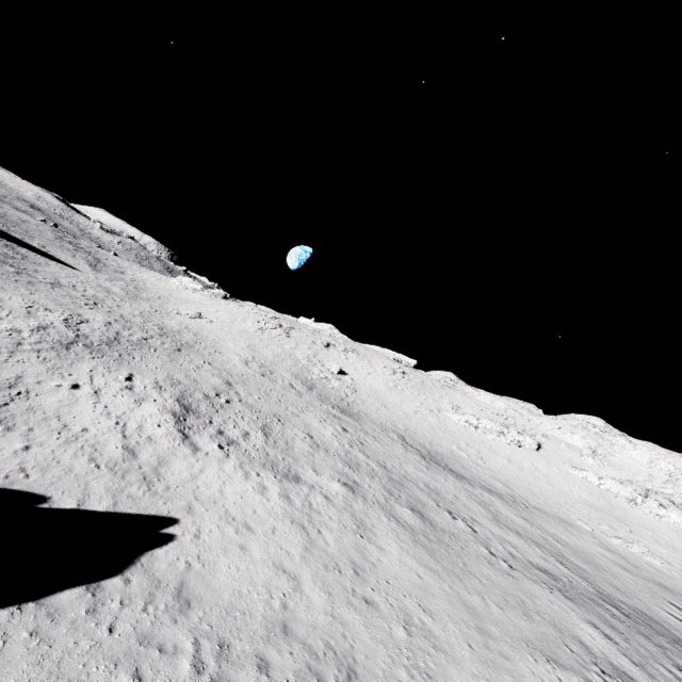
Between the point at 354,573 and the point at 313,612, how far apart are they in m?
2.59

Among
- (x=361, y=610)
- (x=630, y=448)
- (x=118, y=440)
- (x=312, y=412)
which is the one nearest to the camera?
(x=361, y=610)

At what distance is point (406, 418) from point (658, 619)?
1103 inches

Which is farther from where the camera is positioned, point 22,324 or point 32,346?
point 22,324

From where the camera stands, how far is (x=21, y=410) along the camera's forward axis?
1336cm

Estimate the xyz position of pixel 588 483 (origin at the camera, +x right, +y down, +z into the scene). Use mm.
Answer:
(29698, 17053, 40875)

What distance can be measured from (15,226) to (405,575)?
63.3 metres

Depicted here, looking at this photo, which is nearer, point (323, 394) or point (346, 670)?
point (346, 670)

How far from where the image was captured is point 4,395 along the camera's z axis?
13.8 metres

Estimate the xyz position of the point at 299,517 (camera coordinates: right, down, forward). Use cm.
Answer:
(-167, 718, 1388)

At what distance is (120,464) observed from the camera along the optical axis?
1295 centimetres

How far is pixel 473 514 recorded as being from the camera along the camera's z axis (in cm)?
2161

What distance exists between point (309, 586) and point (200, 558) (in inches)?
130

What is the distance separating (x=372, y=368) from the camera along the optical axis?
56.2 m

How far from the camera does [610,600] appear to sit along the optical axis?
17.1 metres

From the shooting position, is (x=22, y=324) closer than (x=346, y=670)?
No

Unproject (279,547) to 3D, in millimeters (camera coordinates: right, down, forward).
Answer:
(-2085, 7015, 11602)

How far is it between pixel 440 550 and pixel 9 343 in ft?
77.4

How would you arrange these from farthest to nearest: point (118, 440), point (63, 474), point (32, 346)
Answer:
point (32, 346), point (118, 440), point (63, 474)

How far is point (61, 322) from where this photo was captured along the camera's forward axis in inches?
922

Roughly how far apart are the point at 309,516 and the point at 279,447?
6.34 m

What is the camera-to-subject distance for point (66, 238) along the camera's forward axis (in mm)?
62781

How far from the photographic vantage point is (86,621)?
6895mm
